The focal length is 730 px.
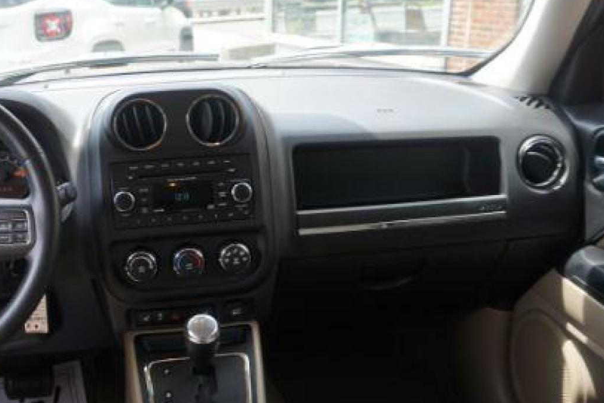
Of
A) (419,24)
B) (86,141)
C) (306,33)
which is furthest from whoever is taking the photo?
(419,24)

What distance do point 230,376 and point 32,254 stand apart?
68 cm

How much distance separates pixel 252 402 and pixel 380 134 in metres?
0.75

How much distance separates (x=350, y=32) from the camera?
709 centimetres

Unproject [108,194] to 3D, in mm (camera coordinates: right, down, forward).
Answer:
(-441, -17, 1636)

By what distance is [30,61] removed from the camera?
6.74 feet

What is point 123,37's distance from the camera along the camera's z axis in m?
2.71

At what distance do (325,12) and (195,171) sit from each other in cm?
603

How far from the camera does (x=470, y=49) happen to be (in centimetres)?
239

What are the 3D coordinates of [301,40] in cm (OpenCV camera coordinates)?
(-1, -56, 260)

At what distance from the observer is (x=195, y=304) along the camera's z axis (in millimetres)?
1774

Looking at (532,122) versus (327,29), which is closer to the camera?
(532,122)

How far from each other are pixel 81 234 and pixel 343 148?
695 millimetres

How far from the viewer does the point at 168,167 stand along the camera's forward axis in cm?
166

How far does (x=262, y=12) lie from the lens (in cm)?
387

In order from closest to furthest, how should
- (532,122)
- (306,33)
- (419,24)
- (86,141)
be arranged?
(86,141)
(532,122)
(306,33)
(419,24)

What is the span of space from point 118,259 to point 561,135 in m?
1.21

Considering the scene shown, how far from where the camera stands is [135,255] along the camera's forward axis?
5.48ft

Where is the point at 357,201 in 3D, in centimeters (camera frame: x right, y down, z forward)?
(15, 0, 197)

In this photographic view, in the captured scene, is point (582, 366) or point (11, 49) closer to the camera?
point (582, 366)

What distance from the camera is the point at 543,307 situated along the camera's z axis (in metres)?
2.09

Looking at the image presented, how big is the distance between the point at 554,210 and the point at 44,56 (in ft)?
4.99
